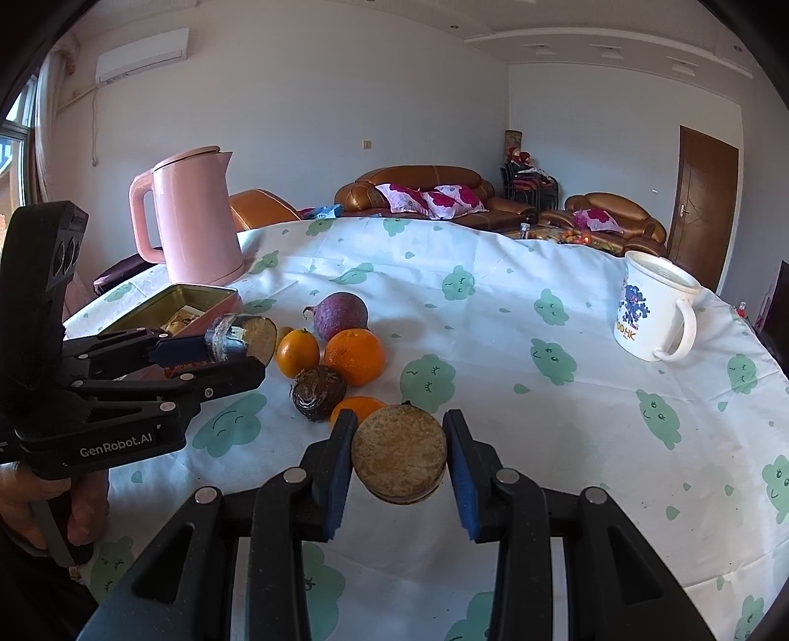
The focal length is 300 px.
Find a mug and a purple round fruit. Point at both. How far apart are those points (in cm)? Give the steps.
Mug: at (645, 303), depth ≈ 22.5 cm
Purple round fruit: at (340, 312), depth ≈ 24.8 cm
Gap in the image plane ≈ 29.2 cm
Depth gap = 24.8 - 22.5 = 2.3 cm
Straight-line distance = √(gap in the image plane² + depth gap²) = √(29.2² + 2.3²) = 29.3 cm
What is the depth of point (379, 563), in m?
0.120
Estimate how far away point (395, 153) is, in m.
2.739
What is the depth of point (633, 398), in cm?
20.2
